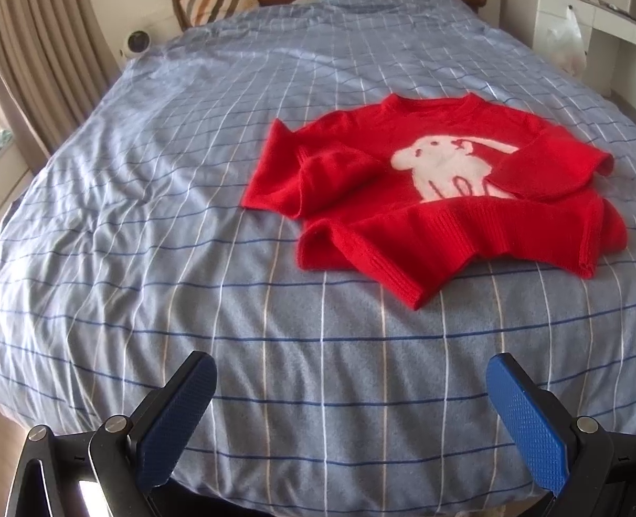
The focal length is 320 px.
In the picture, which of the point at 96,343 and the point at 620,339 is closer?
the point at 620,339

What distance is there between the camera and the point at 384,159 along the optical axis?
1.204 ft

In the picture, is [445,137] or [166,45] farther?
[166,45]

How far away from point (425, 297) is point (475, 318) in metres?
0.04

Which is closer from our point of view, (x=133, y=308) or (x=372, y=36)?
(x=133, y=308)

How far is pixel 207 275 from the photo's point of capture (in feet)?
0.98

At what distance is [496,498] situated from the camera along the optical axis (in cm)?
19.5

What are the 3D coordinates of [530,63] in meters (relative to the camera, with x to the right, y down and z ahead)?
(0.511, -0.492, 0.566)

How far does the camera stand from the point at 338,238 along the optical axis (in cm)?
26.5

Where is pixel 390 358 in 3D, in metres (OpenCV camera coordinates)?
(0.054, 0.076, 0.234)

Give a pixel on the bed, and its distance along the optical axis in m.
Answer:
[196,240], 0.331 m

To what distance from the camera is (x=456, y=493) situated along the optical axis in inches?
7.83

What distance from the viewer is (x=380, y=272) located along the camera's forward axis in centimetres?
24.4

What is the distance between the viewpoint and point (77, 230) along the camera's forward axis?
1.322ft

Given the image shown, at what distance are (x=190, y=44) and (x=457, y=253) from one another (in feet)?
4.07

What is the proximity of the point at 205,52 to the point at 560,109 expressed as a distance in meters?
1.06

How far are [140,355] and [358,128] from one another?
1.276 ft

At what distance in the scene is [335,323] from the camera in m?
0.25
